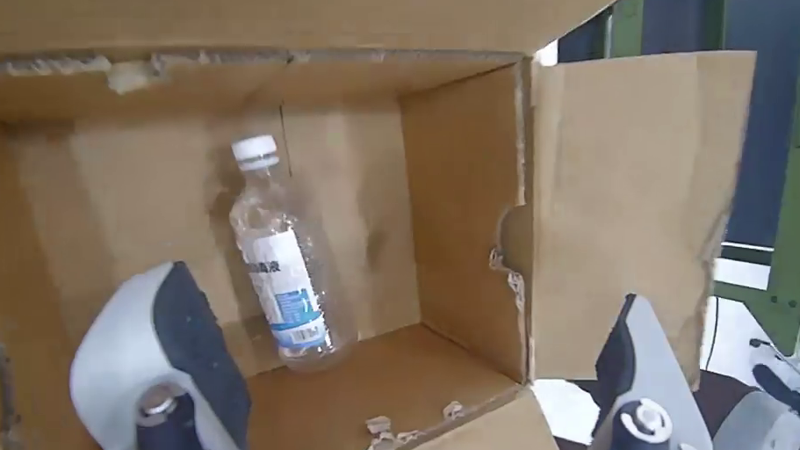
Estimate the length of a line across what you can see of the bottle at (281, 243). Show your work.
Real span ≈ 18.3 cm
Endpoints: (242, 139), (327, 365)
Apparent span = √((327 - 242)² + (365 - 139)²) = 241 px
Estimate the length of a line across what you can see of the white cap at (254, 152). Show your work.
Real span ≈ 2.9 cm
Endpoints: (235, 156), (276, 148)
Apparent span = √((276 - 235)² + (156 - 148)²) = 42 px
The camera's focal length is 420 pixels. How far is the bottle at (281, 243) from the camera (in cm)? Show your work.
Distance from the camera = focal length · real span / apparent span = 420 · 18.3 / 241 = 31.9 cm
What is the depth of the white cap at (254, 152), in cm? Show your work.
Distance from the camera = focal length · real span / apparent span = 420 · 2.9 / 42 = 29.0 cm
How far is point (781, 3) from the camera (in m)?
0.790
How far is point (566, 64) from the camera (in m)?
0.257
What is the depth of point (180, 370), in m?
0.088
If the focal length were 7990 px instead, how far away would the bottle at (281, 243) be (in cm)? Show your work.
Distance from the camera = focal length · real span / apparent span = 7990 · 18.3 / 241 = 606.7 cm
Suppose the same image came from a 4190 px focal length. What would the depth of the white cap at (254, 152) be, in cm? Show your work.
Distance from the camera = focal length · real span / apparent span = 4190 · 2.9 / 42 = 289.3 cm
